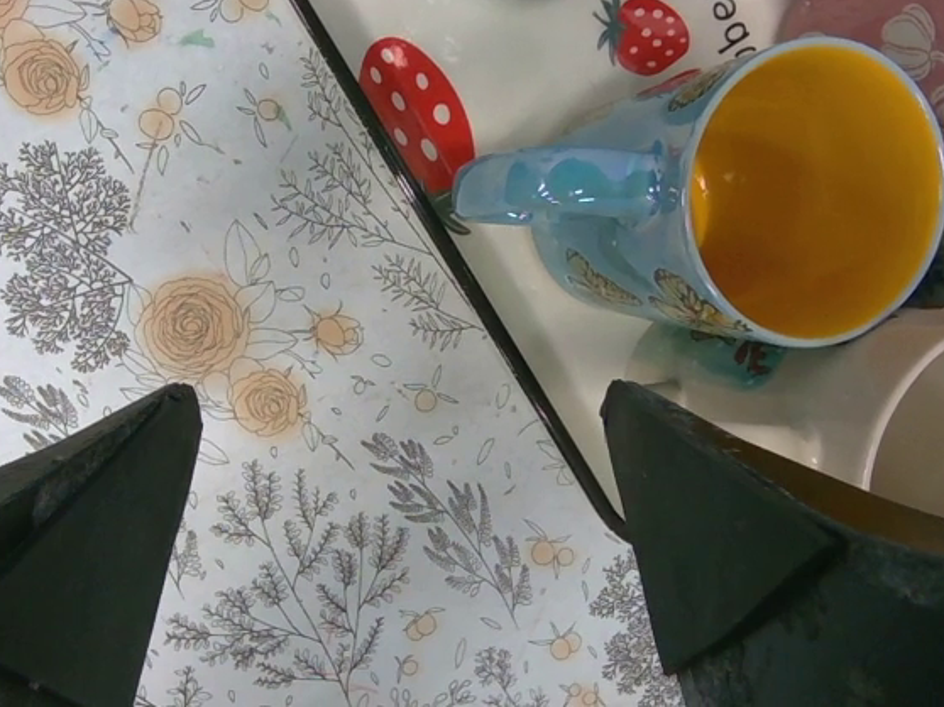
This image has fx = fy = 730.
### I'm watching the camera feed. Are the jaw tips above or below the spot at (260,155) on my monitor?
below

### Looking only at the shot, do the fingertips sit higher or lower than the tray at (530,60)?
lower

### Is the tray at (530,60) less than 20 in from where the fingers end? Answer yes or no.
yes

